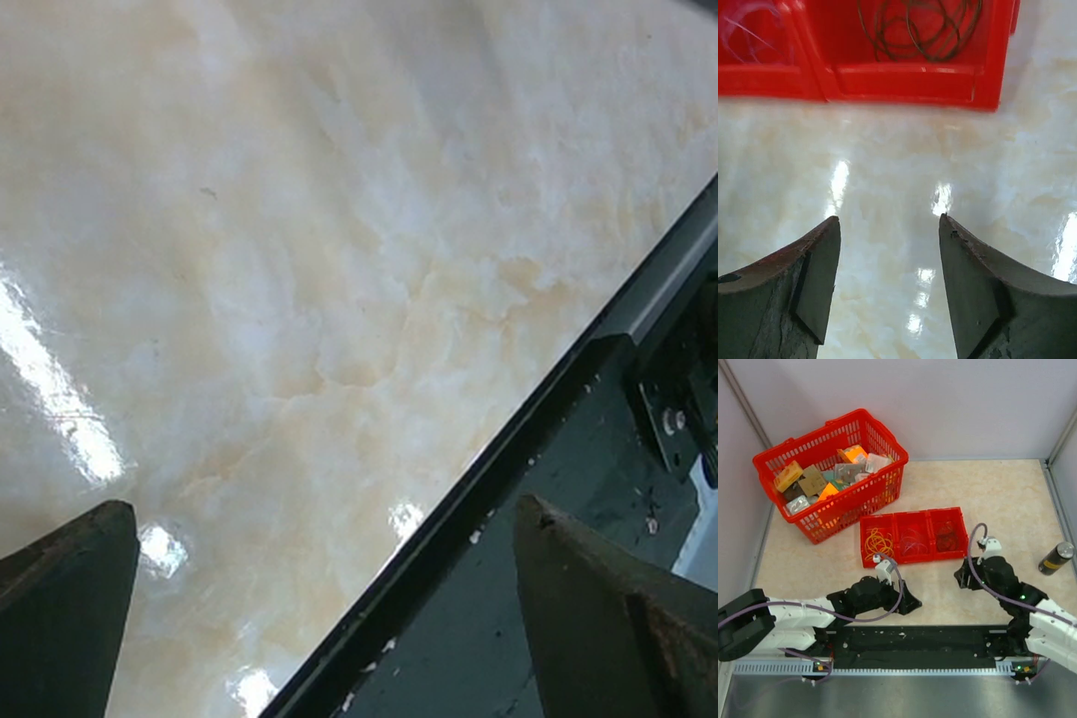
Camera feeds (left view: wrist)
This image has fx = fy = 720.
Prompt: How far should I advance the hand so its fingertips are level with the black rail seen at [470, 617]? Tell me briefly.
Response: Estimated 3.1 centimeters.

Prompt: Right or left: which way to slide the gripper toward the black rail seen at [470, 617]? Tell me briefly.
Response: From what I can see, right.

